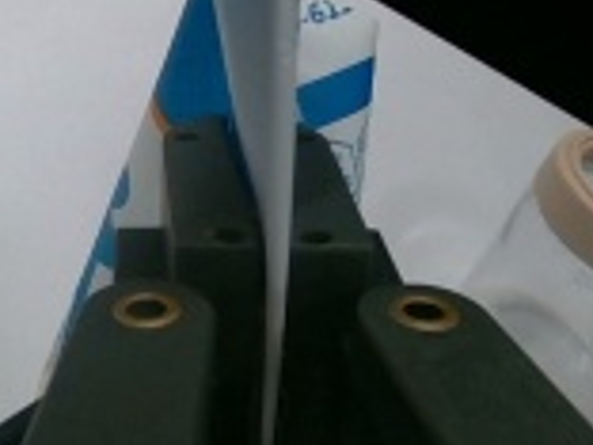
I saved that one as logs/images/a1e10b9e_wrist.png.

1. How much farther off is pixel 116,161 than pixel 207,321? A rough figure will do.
approximately 293 millimetres
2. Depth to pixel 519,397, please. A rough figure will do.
approximately 69 millimetres
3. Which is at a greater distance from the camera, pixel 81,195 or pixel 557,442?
pixel 81,195
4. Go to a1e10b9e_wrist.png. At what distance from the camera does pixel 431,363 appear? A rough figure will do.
approximately 73 millimetres
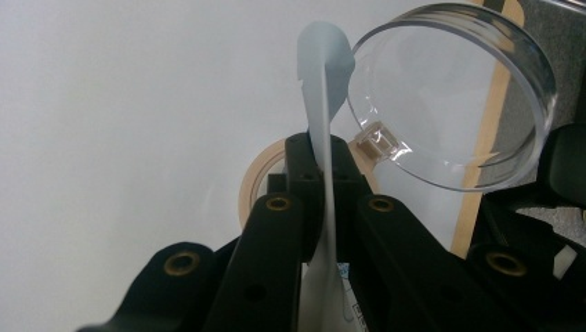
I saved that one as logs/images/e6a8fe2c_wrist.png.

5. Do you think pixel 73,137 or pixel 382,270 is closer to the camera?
pixel 382,270
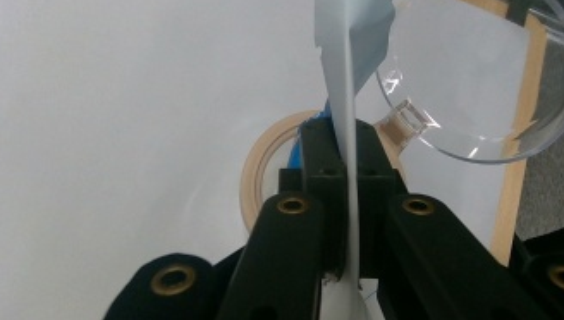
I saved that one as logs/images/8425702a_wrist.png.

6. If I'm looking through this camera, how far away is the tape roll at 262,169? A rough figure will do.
approximately 174 millimetres
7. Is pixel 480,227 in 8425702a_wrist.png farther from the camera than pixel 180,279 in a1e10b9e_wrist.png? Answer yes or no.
yes
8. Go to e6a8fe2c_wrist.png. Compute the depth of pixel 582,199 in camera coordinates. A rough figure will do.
approximately 307 millimetres
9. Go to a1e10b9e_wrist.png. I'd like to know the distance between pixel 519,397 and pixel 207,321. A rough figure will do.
approximately 27 millimetres
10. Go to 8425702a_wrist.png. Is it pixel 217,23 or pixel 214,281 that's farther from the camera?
pixel 217,23
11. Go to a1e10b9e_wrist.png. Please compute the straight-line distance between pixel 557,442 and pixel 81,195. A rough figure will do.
approximately 302 millimetres
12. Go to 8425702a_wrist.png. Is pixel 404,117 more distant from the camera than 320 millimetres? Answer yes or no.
no
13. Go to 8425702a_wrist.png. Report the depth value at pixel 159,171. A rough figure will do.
approximately 264 millimetres
